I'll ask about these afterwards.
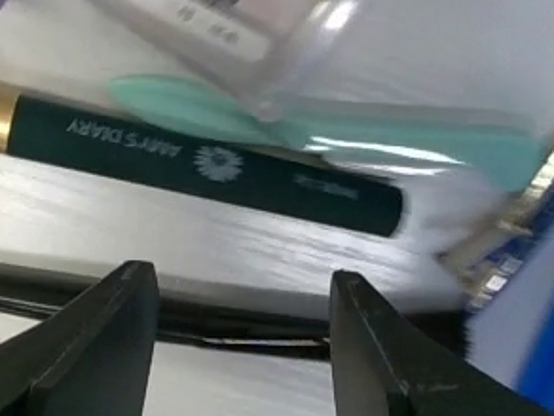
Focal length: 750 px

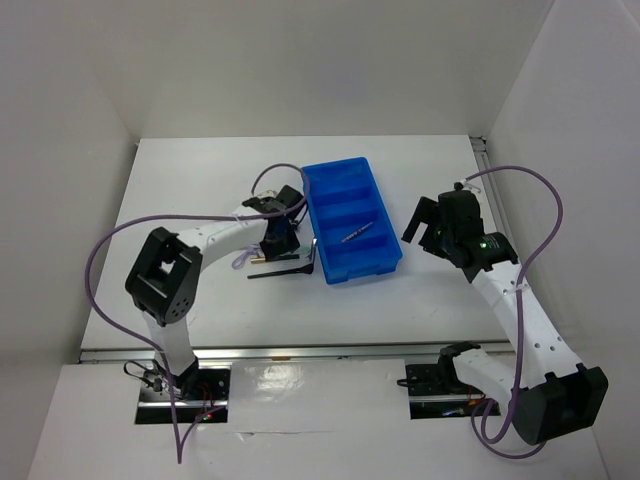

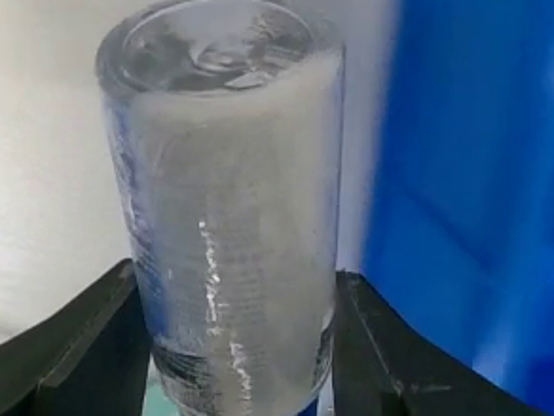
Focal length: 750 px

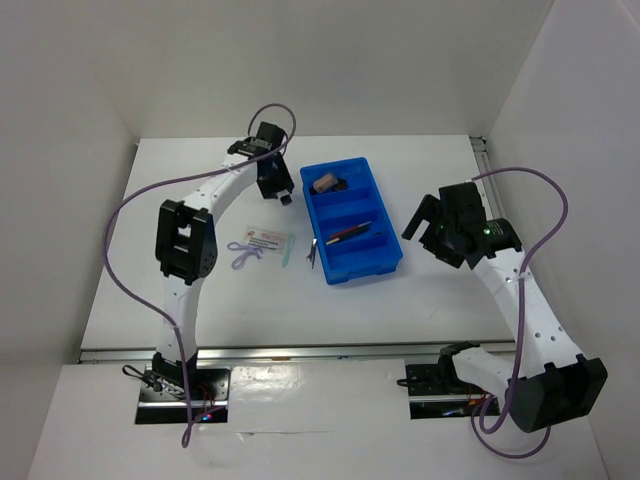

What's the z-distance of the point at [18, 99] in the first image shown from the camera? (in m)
Depth: 0.159 m.
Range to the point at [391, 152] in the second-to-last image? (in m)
Looks like 0.231 m.
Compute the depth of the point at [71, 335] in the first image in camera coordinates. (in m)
I'd estimate 0.103 m.
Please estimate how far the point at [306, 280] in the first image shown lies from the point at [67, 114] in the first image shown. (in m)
0.076 m or so.
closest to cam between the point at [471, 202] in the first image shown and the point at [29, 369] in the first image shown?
Closer: the point at [29, 369] in the first image shown
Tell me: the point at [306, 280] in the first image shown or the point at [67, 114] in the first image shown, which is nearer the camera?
The closer one is the point at [67, 114] in the first image shown.
